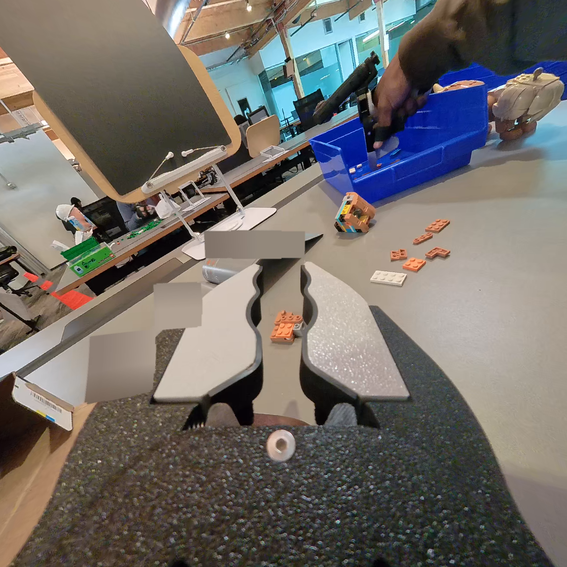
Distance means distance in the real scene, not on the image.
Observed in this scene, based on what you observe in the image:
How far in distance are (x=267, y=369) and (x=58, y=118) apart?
0.587m

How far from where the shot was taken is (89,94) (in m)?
0.452

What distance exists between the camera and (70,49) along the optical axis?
0.444 m

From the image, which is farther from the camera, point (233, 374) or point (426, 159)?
point (426, 159)

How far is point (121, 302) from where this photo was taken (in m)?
0.479

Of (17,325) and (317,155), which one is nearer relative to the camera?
(317,155)

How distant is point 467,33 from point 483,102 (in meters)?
0.086

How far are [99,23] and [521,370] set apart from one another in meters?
0.826

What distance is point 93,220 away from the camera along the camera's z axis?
10.436ft

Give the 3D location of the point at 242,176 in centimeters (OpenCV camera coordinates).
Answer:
(-32.0, -83.1, 184.6)

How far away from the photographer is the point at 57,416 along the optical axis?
9.40 inches

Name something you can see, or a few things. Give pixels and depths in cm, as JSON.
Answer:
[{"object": "white plate", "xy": [388, 277], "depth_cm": 24.8}, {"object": "grey table", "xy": [460, 353], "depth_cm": 16.7}, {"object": "small orange brick assembly", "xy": [286, 327], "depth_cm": 23.6}, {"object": "small built block", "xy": [354, 216], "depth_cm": 33.3}, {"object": "tan model", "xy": [528, 98], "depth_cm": 35.6}, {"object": "bin", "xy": [429, 159], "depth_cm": 36.1}]

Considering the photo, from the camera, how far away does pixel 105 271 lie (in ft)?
5.112

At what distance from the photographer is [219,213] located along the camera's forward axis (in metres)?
2.455

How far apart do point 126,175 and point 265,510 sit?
603mm

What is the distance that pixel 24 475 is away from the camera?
0.725 feet

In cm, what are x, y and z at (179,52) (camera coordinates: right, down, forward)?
(-22.8, -50.7, 52.1)

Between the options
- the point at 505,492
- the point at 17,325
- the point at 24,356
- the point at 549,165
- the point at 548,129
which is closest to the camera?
the point at 505,492
